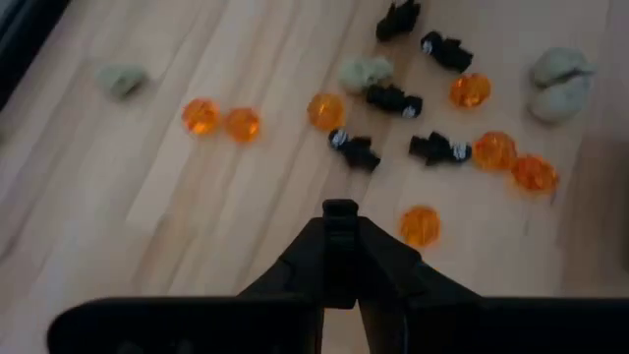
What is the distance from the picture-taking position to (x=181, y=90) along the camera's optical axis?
22.5cm

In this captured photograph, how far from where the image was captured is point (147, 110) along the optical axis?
0.732ft

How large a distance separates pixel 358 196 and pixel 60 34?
0.870 feet

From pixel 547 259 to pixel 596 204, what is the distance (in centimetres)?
4.4

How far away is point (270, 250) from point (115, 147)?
0.132 m

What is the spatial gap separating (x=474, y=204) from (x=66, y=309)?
25.4 centimetres

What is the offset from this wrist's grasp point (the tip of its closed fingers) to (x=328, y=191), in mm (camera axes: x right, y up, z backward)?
(-3, 12, -87)

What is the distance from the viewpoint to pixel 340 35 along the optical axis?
22.4 cm

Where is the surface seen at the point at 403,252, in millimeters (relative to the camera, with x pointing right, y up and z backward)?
(21, -18, -78)

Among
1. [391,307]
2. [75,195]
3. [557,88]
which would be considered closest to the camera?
[391,307]

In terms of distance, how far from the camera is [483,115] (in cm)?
19.9

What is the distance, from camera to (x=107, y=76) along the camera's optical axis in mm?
213

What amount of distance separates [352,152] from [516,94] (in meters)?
0.113

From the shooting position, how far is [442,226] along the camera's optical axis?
0.604ft

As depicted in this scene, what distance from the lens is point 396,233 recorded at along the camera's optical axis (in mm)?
186

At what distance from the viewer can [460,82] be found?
19.7 centimetres

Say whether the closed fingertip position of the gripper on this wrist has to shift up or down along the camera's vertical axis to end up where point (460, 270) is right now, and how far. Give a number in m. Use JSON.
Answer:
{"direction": "down", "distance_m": 0.032}

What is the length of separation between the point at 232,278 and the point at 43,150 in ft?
0.548

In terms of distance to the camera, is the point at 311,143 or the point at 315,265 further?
the point at 311,143

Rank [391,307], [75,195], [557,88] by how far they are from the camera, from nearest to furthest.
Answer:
[391,307]
[557,88]
[75,195]

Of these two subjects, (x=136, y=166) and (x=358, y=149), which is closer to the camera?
(x=358, y=149)

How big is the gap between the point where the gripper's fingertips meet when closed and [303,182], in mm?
93

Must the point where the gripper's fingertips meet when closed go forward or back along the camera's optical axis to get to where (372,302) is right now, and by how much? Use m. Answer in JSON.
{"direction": "back", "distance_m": 0.029}

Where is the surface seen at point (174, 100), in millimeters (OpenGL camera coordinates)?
(-100, 56, -223)

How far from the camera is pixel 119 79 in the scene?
21.4 centimetres

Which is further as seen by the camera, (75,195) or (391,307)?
(75,195)

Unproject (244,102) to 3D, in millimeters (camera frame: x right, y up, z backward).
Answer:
(-50, 53, -218)
